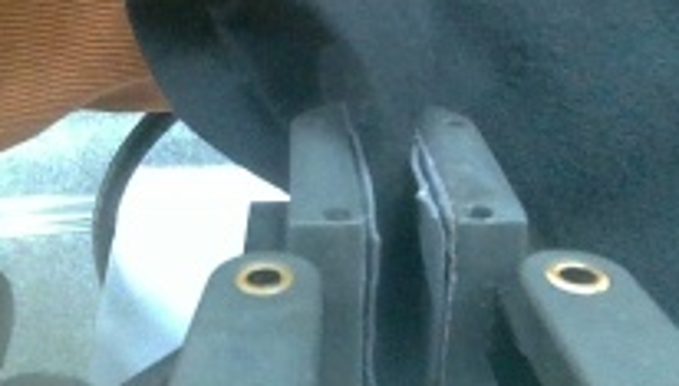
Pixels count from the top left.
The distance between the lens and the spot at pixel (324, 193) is 3.4in.
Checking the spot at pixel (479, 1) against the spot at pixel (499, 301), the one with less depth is the spot at pixel (499, 301).
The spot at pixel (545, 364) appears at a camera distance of 2.6in.
